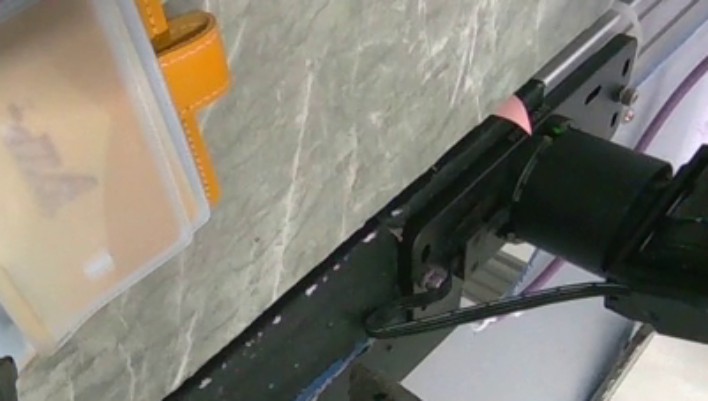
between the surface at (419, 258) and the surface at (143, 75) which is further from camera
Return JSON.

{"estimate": "surface at (419, 258)"}

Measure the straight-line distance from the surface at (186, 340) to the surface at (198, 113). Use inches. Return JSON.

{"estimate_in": 3}

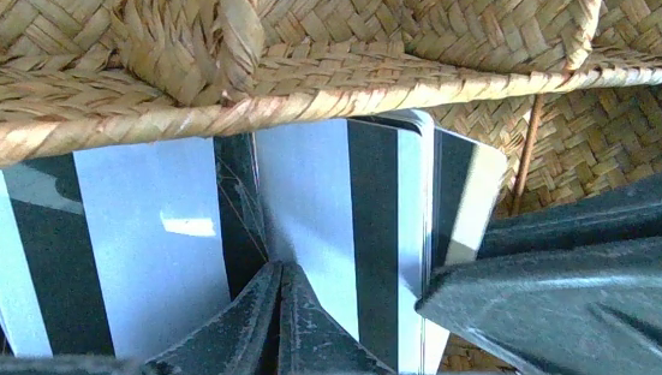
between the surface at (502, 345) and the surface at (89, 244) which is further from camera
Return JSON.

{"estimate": "surface at (502, 345)"}

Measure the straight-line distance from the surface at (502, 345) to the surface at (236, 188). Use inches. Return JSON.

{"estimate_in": 3}

